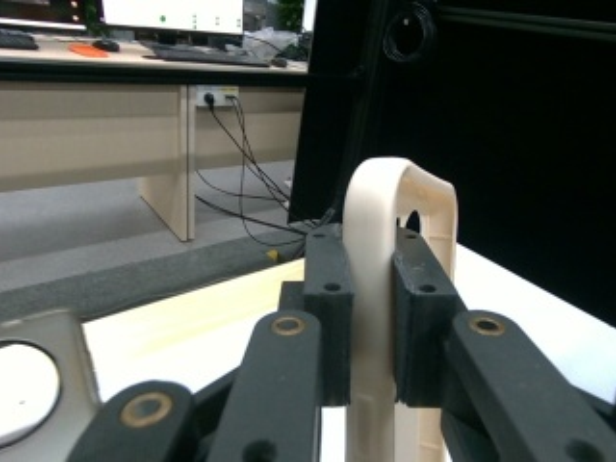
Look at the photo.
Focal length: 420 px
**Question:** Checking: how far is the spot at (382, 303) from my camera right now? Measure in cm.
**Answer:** roughly 9.2 cm

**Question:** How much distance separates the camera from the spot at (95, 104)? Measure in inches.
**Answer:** roughly 56.1 in

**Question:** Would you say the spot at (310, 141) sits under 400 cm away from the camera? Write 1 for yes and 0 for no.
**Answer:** 1

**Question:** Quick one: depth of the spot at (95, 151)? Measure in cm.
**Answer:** roughly 150.3 cm

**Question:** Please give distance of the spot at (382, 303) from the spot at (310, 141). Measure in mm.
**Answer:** roughly 1486 mm

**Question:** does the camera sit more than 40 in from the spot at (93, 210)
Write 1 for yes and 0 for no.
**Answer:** 1

